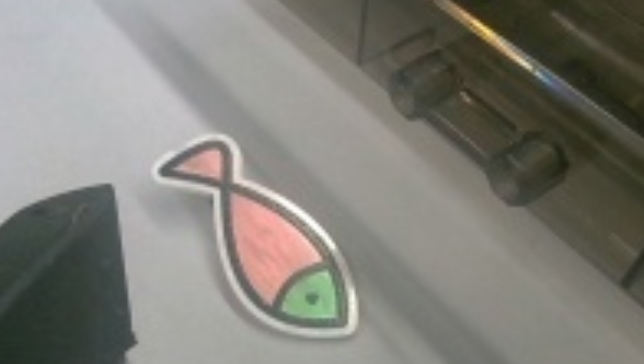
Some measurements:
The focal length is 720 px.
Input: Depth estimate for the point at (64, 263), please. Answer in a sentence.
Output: The point at (64, 263) has a depth from the camera of 7.9 cm.
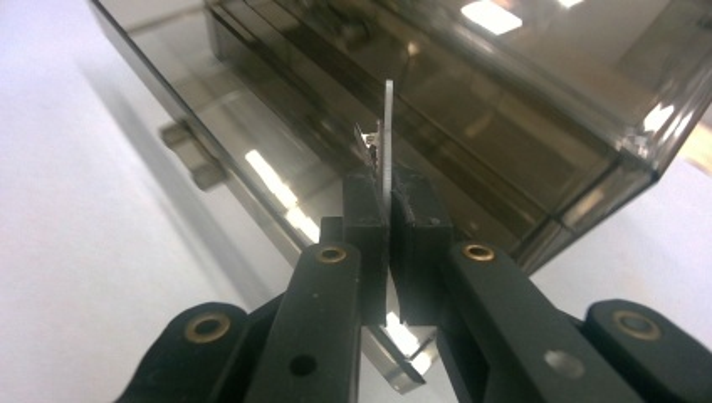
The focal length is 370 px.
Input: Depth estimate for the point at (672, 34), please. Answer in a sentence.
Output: The point at (672, 34) has a depth from the camera of 13.4 cm.
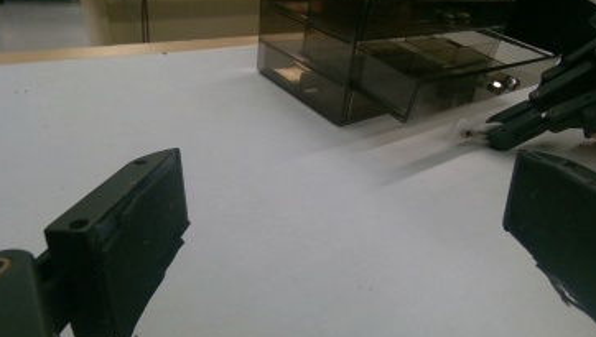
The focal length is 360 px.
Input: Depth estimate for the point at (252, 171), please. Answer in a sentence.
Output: The point at (252, 171) has a depth from the camera of 23.8 cm.
